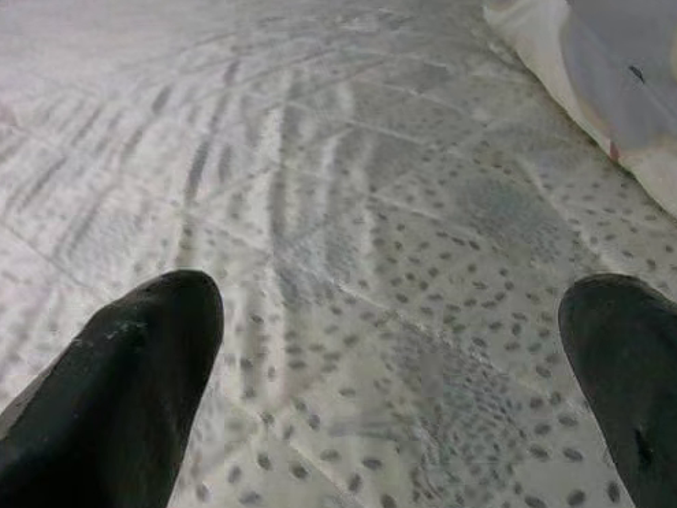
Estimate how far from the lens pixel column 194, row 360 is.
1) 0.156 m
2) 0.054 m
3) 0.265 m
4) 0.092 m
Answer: 4) 0.092 m
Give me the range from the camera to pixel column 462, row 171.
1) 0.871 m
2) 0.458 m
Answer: 2) 0.458 m
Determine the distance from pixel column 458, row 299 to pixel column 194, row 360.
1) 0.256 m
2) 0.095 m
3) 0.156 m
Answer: 1) 0.256 m
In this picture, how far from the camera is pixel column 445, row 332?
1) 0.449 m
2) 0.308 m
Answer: 2) 0.308 m
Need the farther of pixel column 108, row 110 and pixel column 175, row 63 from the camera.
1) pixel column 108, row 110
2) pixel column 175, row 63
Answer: 2) pixel column 175, row 63
